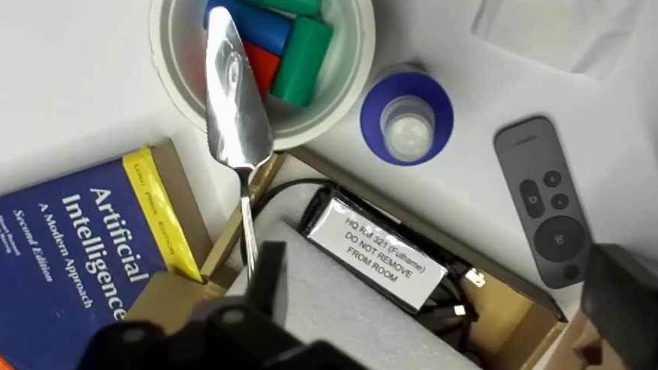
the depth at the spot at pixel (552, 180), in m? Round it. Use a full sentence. The distance from the camera to the spot at pixel (552, 180) is 0.43 m.
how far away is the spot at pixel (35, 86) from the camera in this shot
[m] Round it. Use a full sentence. The spot at pixel (35, 86) is at a depth of 0.46 m.
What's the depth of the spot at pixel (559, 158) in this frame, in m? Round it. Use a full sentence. As far as I can tell, the spot at pixel (559, 158) is 0.43 m from the camera.
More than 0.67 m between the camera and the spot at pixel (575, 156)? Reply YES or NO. NO.
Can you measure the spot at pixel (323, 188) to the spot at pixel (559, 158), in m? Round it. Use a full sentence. The estimated distance from the spot at pixel (559, 158) to the spot at pixel (323, 188) is 0.18 m.
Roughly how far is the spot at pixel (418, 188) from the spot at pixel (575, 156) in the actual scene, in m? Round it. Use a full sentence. In the real scene, the spot at pixel (418, 188) and the spot at pixel (575, 156) are separated by 0.12 m, point to point.
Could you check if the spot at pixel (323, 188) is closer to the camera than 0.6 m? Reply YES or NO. YES.
